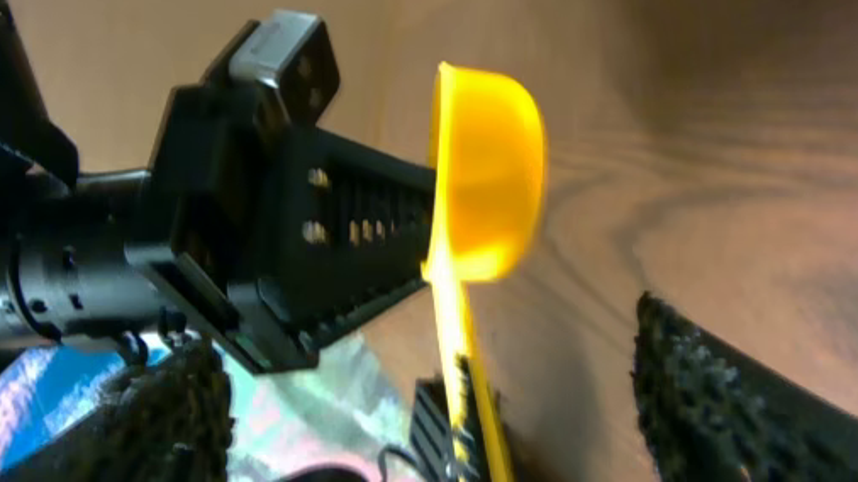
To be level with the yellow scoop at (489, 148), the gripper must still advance 2.5 in.
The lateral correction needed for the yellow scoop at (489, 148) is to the right.
